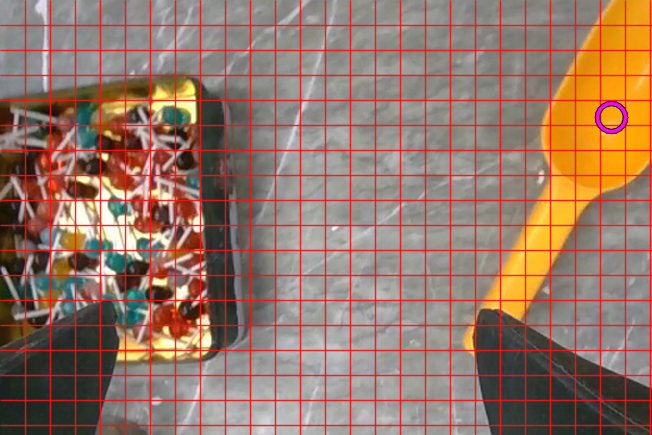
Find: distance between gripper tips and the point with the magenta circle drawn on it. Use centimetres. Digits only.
24.8

